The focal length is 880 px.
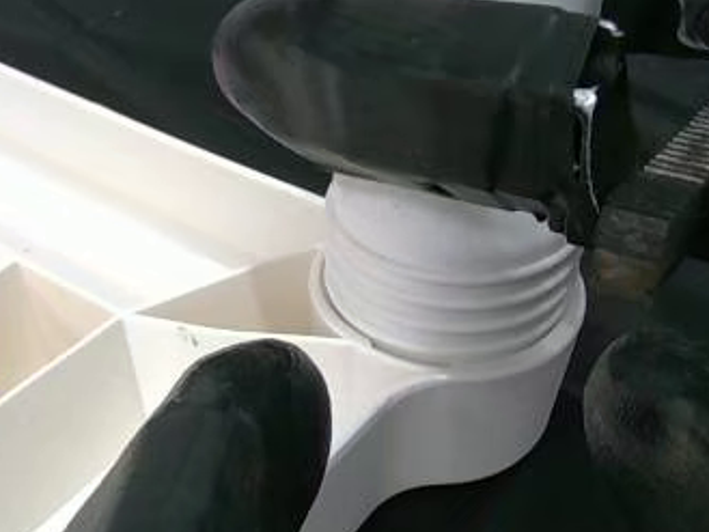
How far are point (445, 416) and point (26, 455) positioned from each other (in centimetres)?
7.9

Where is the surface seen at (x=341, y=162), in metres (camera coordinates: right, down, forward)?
(-0.002, -0.015, 0.133)

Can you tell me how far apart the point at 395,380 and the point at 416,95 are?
0.239 ft

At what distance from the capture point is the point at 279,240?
0.685 feet

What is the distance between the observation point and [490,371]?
173 millimetres

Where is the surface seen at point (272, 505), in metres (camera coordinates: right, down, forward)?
(-0.007, 0.021, 0.074)

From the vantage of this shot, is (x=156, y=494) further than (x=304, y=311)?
No

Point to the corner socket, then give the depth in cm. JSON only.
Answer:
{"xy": [455, 399], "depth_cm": 17.4}

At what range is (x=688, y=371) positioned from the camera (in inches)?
3.21

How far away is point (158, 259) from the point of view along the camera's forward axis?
21.9 centimetres

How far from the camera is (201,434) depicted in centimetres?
7.3

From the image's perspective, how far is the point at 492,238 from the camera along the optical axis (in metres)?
0.154

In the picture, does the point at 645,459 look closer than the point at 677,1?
Yes

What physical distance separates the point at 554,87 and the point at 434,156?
0.062 feet

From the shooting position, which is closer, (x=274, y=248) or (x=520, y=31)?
(x=520, y=31)

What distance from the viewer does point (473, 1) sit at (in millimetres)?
115

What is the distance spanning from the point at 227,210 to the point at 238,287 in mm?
24

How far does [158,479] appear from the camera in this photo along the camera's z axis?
0.068 metres
